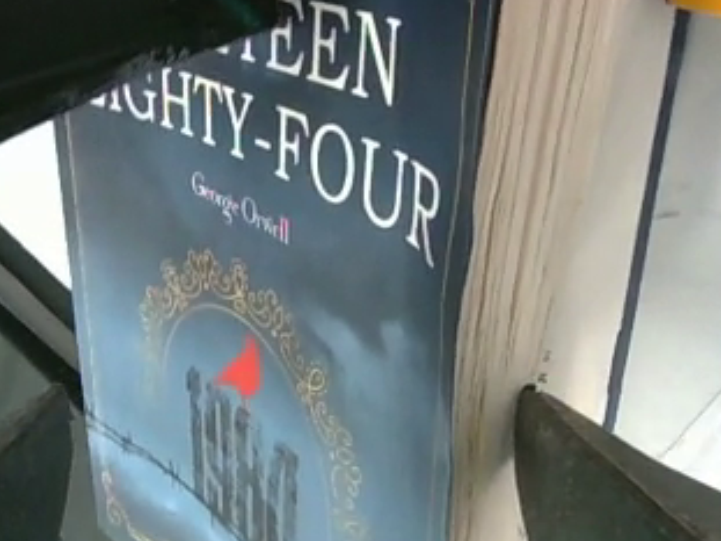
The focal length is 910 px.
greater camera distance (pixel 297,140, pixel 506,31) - pixel 297,140
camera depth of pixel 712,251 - 15.9 centimetres
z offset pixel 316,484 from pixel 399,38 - 4.7 centimetres
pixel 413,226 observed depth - 14.1 centimetres
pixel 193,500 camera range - 22.4 centimetres
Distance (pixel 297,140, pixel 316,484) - 7.0 centimetres
